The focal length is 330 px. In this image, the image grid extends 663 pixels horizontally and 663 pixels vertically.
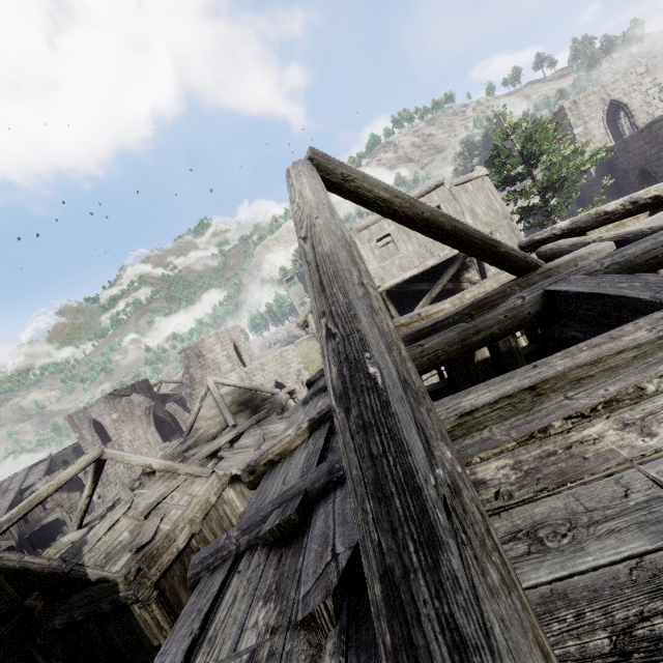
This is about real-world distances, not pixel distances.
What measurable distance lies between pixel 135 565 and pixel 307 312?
45.9ft

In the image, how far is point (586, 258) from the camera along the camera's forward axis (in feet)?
18.6

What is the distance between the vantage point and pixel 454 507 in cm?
100

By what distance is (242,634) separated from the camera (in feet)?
6.68

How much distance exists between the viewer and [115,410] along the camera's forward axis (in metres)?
33.4

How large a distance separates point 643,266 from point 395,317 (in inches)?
475

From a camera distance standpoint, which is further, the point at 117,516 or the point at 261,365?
the point at 261,365

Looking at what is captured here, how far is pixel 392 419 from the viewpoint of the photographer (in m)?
1.24

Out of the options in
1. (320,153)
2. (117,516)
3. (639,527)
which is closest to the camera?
(639,527)

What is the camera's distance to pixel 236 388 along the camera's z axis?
2345 centimetres

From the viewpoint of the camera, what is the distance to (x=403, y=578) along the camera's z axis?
0.90m

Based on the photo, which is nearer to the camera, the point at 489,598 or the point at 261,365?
the point at 489,598

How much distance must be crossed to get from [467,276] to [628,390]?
1545 cm

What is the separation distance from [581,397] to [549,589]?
4.25ft

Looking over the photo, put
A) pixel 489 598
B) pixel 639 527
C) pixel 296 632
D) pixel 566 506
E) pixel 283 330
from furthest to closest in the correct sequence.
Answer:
pixel 283 330
pixel 296 632
pixel 566 506
pixel 639 527
pixel 489 598

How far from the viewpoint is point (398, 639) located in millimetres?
839

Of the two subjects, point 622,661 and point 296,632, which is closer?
point 622,661

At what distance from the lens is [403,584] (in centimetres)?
89

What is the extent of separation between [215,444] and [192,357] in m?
16.6

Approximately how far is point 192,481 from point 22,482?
3698 cm

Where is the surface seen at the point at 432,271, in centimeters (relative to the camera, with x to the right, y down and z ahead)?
(505, -298, 1656)

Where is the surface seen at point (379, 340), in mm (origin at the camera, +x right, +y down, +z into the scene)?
(232, 42, 1597)

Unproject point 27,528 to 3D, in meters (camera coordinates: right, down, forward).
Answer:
(-31.56, 20.48, 34.41)
